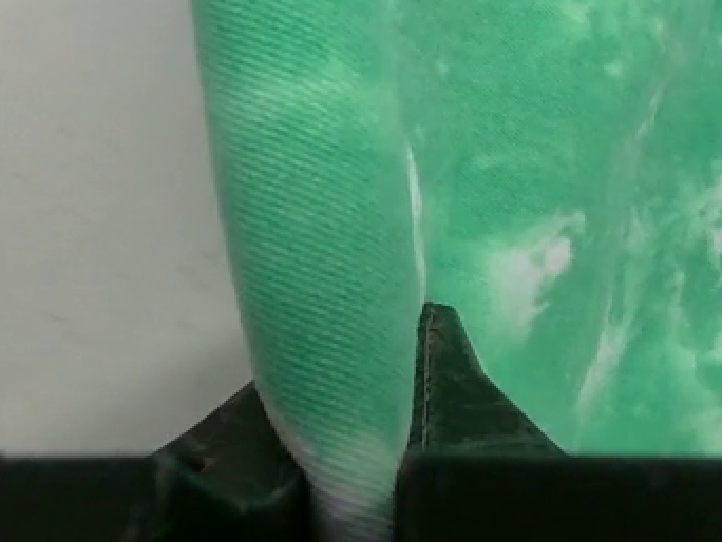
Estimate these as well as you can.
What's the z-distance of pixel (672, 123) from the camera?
The camera is 24 cm from pixel (672, 123).
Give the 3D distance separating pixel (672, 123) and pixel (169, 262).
17 cm or so.
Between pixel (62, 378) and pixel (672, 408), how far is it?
Around 19 cm, point to point.
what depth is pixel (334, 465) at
I'd say 8 cm.
